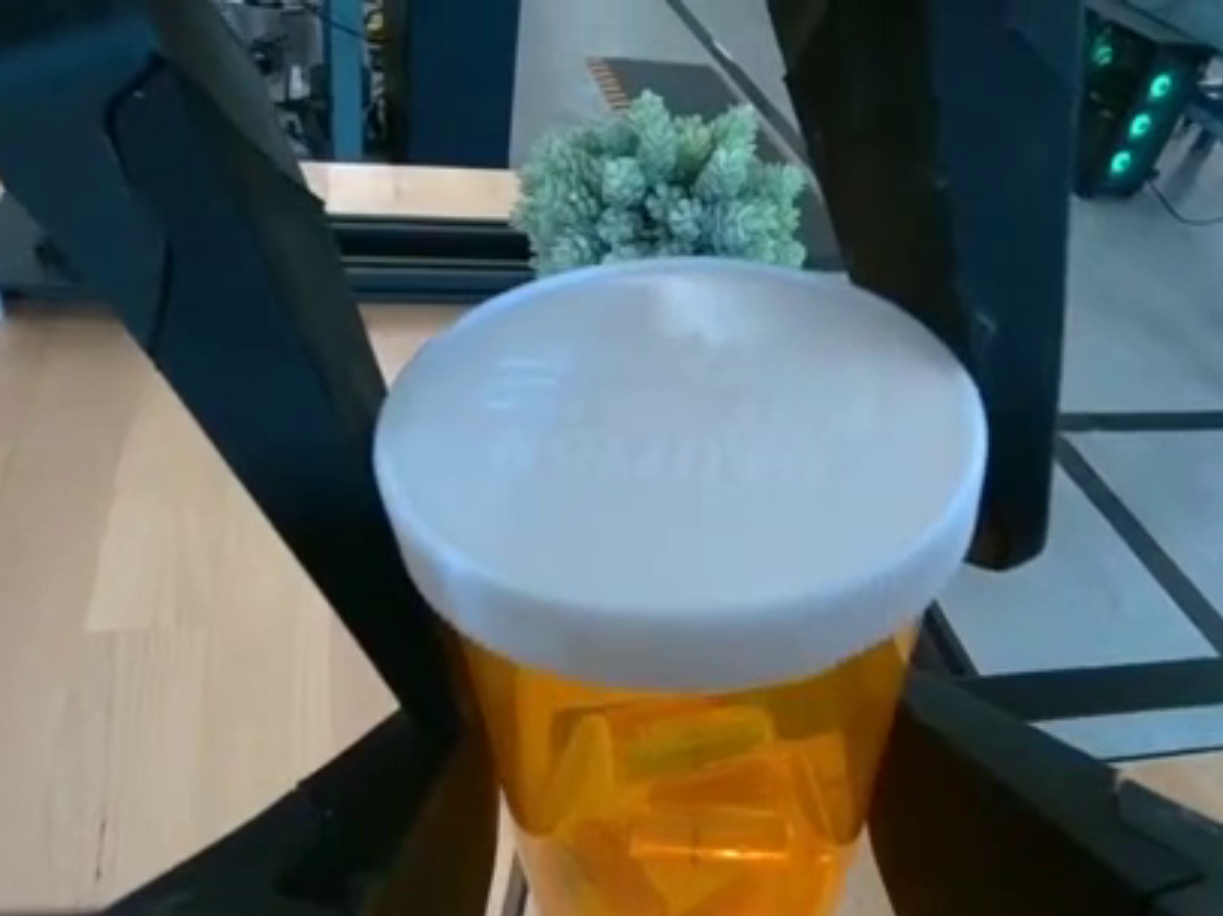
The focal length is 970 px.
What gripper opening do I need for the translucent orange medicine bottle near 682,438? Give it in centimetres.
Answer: A gripper closing on the translucent orange medicine bottle near 682,438 needs an opening of about 4.4 centimetres.
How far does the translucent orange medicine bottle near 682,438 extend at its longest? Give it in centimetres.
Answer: In real life, the translucent orange medicine bottle near 682,438 is about 6.7 centimetres long.
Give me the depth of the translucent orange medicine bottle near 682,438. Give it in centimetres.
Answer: Measured from the camera, the translucent orange medicine bottle near 682,438 is 8.1 centimetres away.
